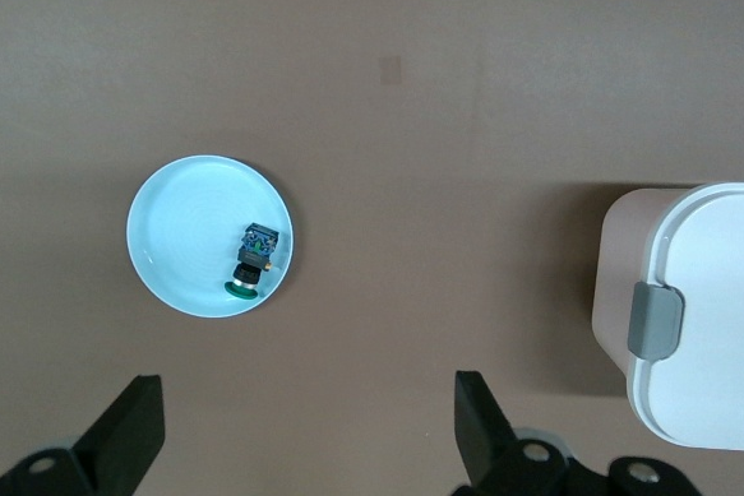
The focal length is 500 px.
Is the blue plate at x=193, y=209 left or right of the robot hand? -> left
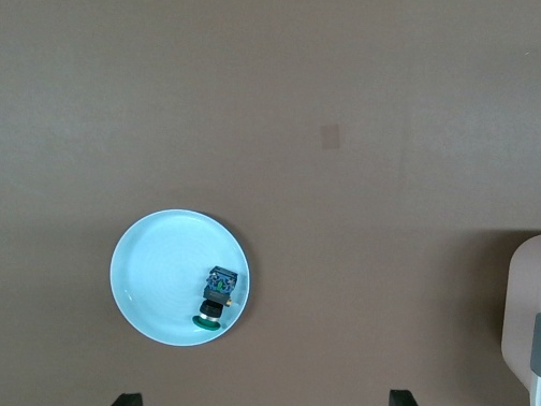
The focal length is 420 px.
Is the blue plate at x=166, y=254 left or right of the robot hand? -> left
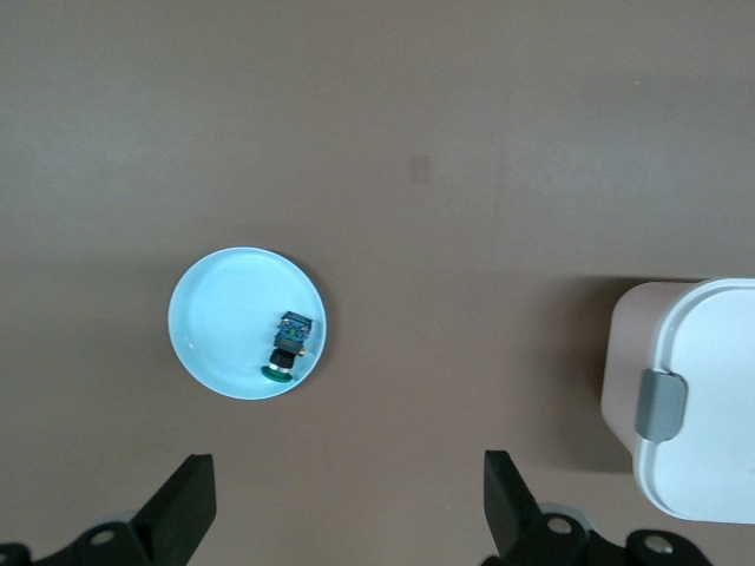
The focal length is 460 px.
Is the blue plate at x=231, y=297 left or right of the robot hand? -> left
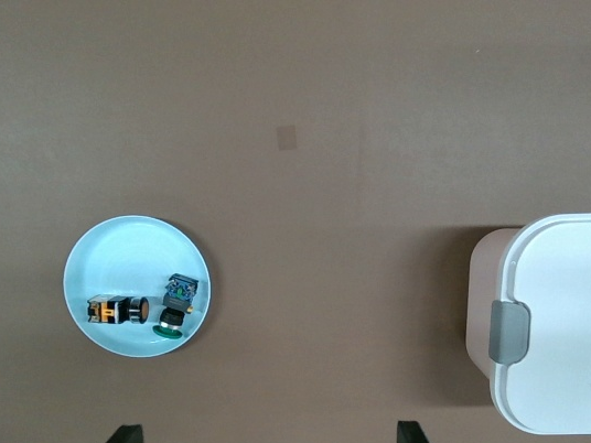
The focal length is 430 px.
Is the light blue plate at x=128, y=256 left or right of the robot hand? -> left
